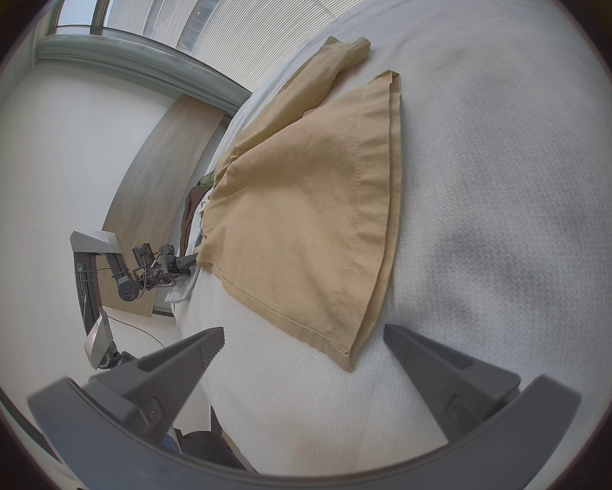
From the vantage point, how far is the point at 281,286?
141 mm

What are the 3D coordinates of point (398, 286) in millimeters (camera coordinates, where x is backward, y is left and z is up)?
(-76, -44, -20)

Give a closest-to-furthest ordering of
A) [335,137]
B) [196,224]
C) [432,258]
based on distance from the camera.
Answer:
[432,258] → [335,137] → [196,224]

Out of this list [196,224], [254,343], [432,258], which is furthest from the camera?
[196,224]

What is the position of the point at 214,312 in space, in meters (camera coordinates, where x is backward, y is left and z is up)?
(-0.246, 0.146, -0.109)

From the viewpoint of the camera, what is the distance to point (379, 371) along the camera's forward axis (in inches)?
2.71

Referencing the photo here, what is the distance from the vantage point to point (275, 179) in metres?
0.176

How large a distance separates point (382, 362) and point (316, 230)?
0.306 feet

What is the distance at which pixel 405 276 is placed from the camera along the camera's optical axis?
2.95 inches

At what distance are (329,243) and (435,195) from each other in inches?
2.76

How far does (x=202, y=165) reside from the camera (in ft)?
3.332

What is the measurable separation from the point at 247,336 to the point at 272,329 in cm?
4.7

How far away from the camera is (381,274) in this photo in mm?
85

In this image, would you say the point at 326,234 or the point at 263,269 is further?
the point at 263,269

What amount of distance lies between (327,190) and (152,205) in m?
1.111

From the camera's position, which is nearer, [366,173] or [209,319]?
[366,173]

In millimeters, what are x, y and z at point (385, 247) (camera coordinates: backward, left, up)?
(-87, -42, -1)

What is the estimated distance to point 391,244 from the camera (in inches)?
3.34

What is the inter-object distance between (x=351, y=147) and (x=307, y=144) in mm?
44

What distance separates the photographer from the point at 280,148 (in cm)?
15.9

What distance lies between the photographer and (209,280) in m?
0.311

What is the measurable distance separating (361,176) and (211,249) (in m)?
0.267

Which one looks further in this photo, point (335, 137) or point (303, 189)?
point (303, 189)
